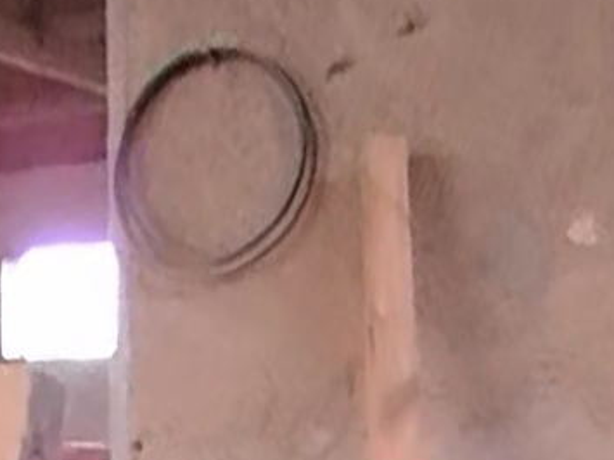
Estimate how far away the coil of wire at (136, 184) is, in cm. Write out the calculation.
Opposite edges: (216, 46), (216, 278)
Physical span ≈ 31.6 cm
Span in the image = 278 − 46 = 232 px
Focal length ≈ 1270 px
Distance from the camera = focal length × physical span / span in the image = 1270 × 31.6 / 232 = 173.0 cm
